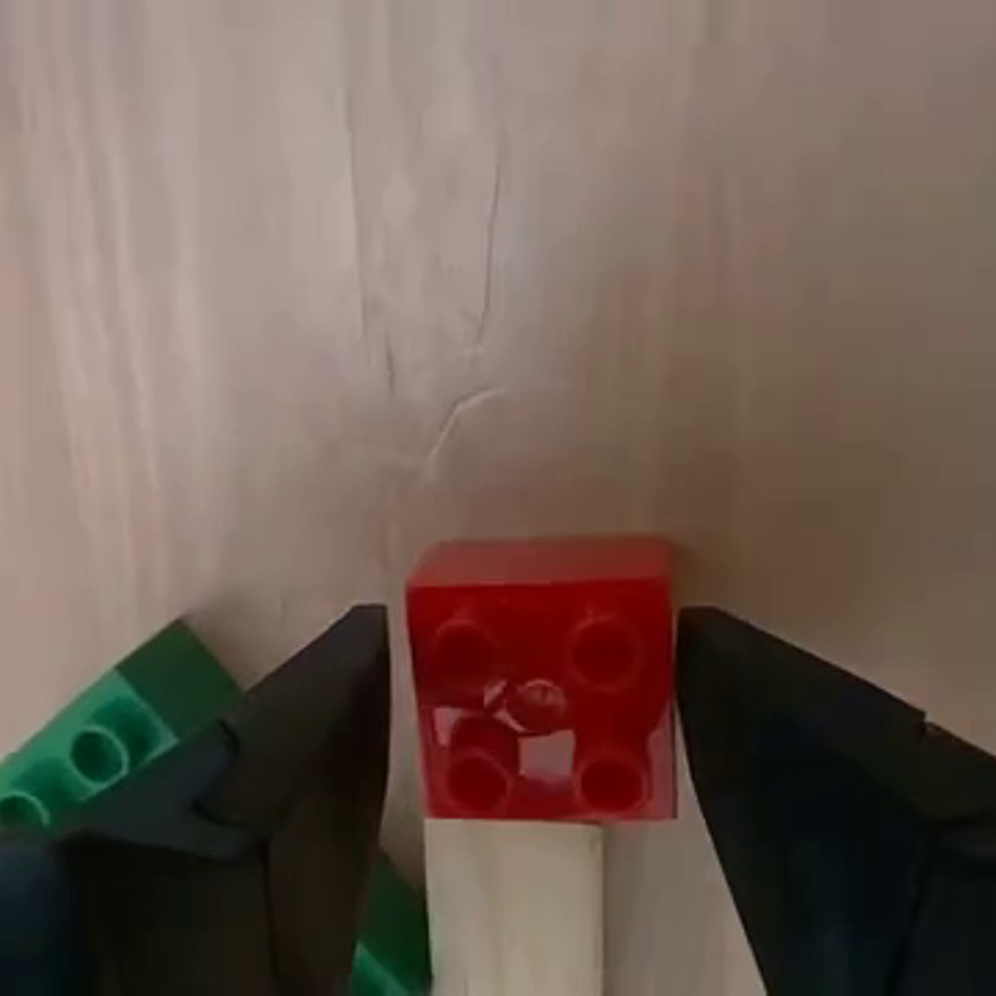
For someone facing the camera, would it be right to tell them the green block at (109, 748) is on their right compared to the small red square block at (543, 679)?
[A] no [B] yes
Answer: [B] yes
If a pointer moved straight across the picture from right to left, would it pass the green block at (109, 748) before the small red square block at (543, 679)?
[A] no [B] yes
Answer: [A] no
